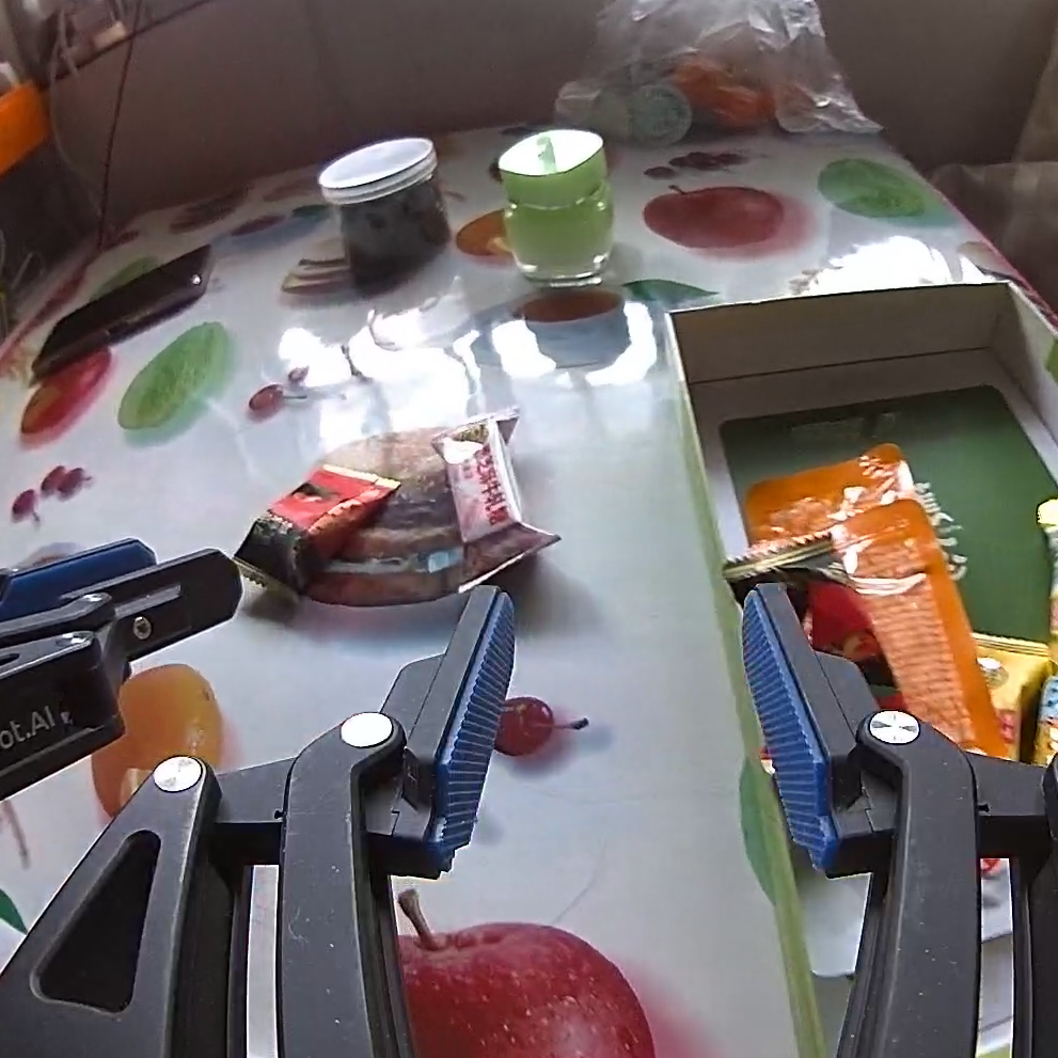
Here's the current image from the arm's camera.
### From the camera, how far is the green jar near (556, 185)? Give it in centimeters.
It's about 29 centimeters away.

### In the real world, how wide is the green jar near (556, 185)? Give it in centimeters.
About 5 centimeters across.

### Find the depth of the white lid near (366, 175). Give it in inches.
It's roughly 13 inches from the lens.

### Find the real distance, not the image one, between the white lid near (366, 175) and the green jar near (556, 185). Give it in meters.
I'd say 0.12 meters.

